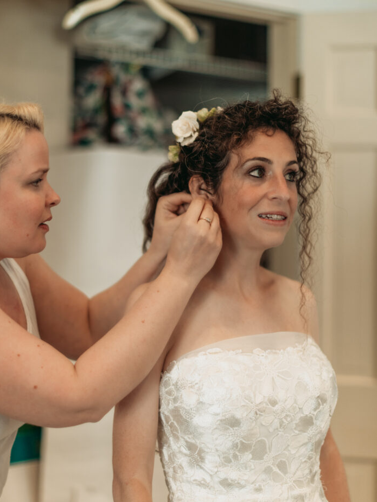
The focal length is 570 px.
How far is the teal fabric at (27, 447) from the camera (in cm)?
299.2
